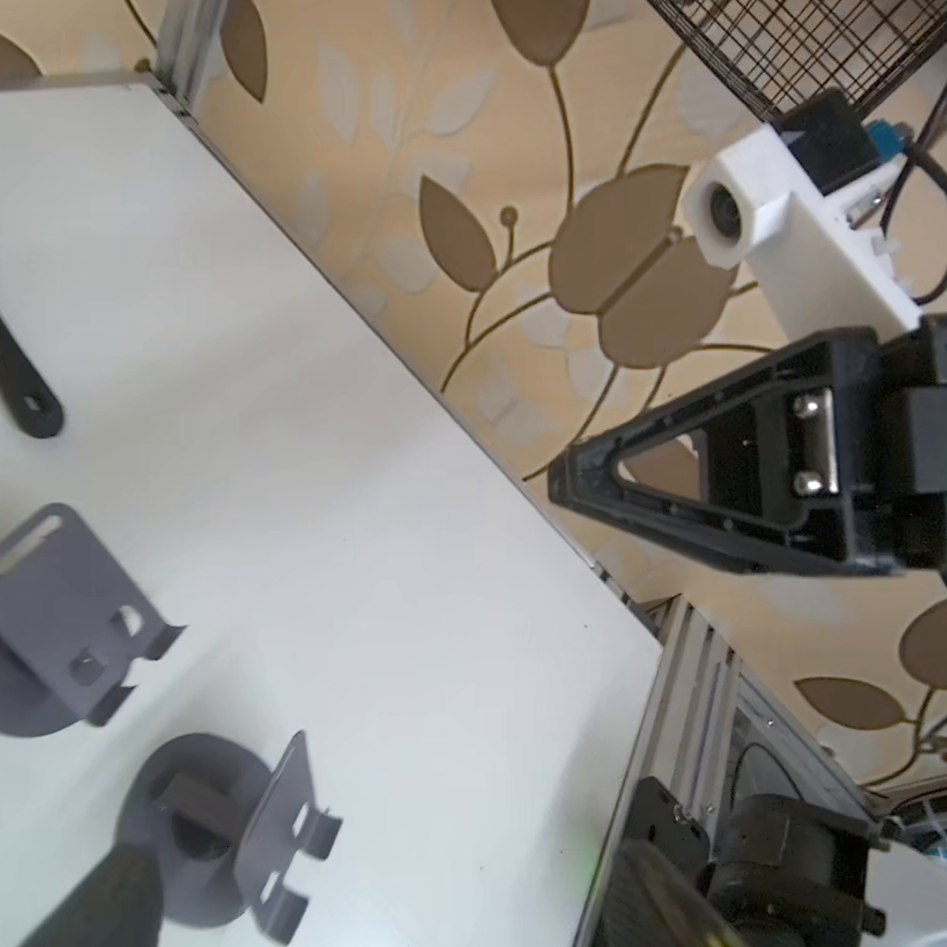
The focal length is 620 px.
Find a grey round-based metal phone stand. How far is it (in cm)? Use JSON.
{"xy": [223, 817], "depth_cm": 30.1}
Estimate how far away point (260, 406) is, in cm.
47.1
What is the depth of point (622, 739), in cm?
50.0
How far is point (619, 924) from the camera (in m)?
0.092
